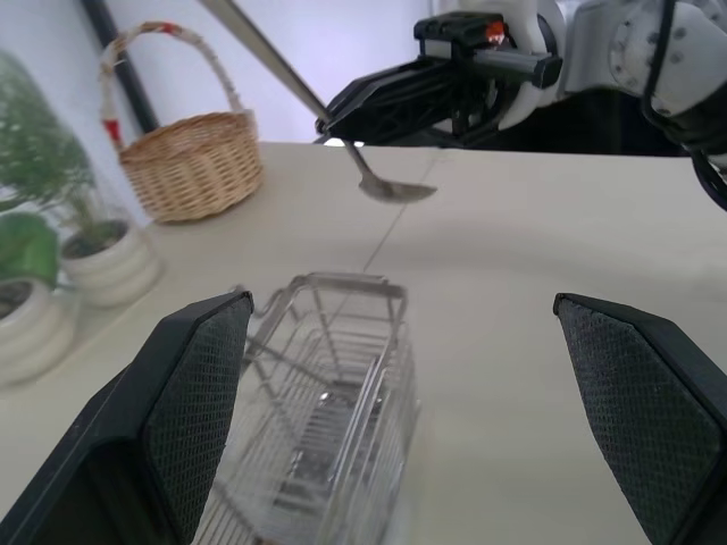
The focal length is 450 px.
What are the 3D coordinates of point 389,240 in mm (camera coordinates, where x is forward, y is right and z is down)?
(551, 34, -44)

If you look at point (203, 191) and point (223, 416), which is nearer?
point (223, 416)

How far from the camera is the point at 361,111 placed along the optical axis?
8.08 inches

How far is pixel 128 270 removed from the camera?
54.0 cm

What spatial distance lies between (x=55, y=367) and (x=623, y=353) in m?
0.57

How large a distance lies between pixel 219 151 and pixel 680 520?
0.66m

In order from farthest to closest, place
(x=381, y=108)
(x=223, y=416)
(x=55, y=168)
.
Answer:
(x=55, y=168)
(x=381, y=108)
(x=223, y=416)

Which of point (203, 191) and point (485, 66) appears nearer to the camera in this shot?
point (485, 66)

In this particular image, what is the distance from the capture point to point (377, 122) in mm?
213

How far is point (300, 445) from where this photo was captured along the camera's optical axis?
0.33 m

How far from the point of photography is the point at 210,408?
0.08 m

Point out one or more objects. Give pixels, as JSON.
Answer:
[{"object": "shiny metal spoon", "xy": [381, 183]}]

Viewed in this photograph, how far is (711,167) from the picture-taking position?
0.28m

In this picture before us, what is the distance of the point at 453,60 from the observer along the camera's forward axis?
220 mm

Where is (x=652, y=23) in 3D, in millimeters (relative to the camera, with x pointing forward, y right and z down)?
(231, 153, -133)

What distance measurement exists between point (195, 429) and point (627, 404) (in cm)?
7.1

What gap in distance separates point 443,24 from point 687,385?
21.5 cm

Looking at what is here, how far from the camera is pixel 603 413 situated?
8.4 cm
